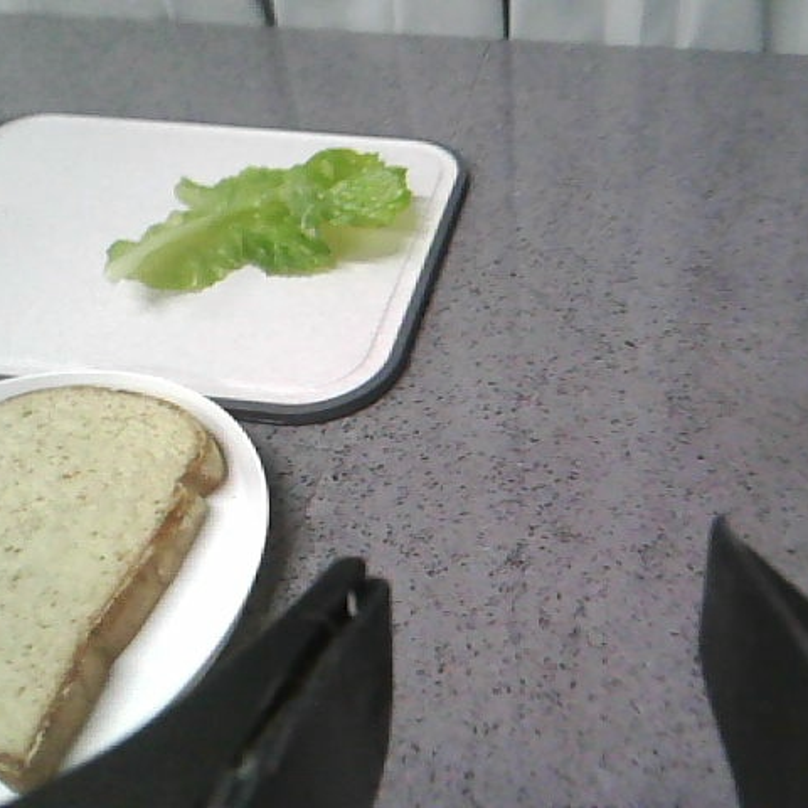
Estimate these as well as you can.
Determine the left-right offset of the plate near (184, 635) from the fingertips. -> left 117 mm
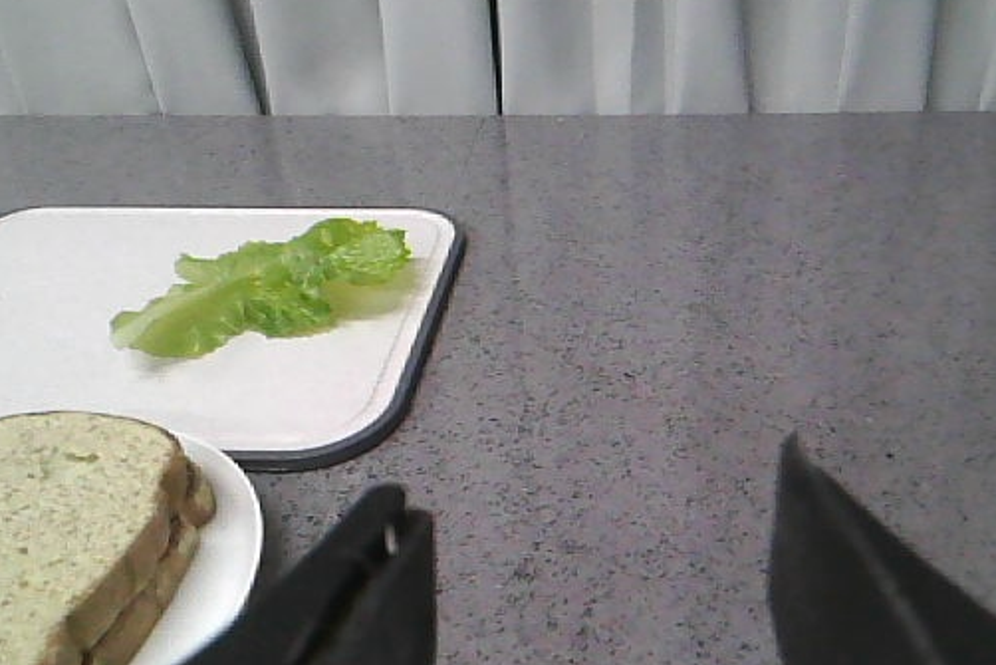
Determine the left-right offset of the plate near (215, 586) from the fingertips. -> left 137 mm
